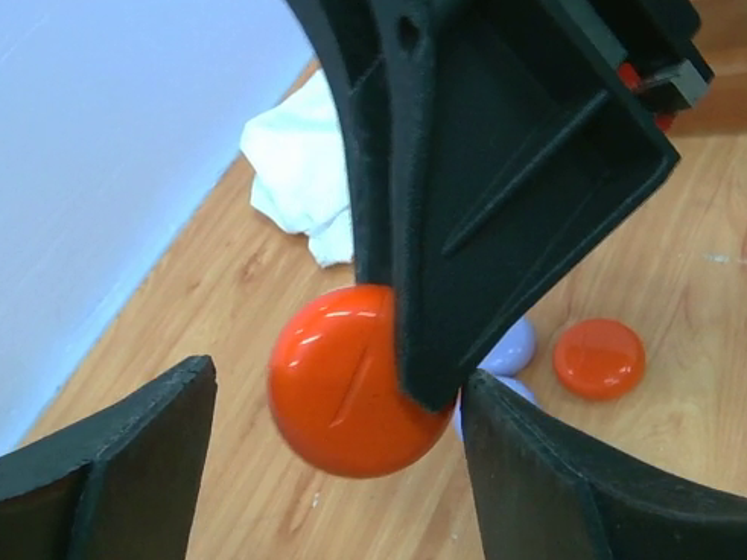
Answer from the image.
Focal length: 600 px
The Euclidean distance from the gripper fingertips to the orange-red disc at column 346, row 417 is 14 mm.
